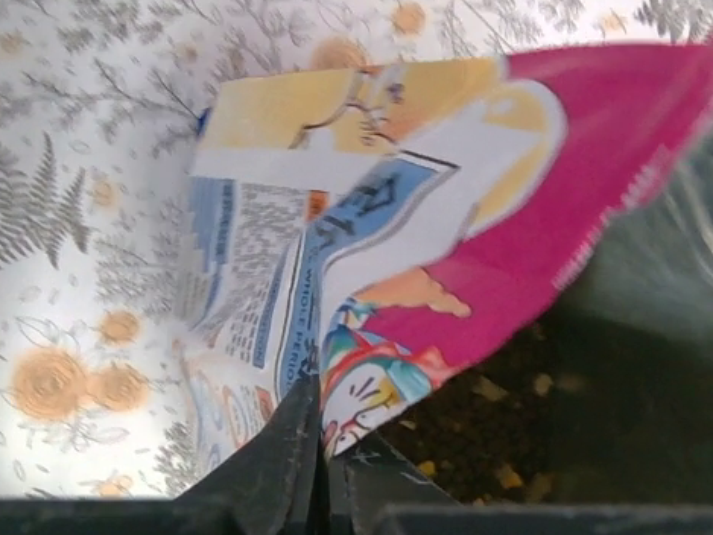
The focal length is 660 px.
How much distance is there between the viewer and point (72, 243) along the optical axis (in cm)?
38.6

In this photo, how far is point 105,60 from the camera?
1.256ft

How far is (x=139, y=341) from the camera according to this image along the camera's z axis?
1.312 feet

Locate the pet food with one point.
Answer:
[491, 414]

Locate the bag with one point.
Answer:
(414, 224)

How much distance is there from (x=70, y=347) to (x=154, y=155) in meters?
0.13

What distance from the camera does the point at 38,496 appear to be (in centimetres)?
39.2

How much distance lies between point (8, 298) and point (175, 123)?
0.473 feet

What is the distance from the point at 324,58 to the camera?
41.3 cm

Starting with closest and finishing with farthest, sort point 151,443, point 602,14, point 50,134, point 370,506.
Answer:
1. point 370,506
2. point 50,134
3. point 151,443
4. point 602,14

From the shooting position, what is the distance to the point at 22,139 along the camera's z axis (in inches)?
14.76

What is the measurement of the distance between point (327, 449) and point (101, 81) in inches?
13.72

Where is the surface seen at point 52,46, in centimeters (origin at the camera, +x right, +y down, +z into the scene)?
(-17.5, -12.7, 37.5)

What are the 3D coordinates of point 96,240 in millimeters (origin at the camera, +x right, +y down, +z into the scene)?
(-157, -16, 389)

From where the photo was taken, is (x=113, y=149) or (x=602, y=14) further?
(x=602, y=14)

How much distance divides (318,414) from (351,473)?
2.7 centimetres

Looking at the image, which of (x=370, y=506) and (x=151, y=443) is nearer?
(x=370, y=506)

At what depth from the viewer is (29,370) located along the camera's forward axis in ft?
1.26

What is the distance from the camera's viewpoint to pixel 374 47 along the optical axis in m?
0.42
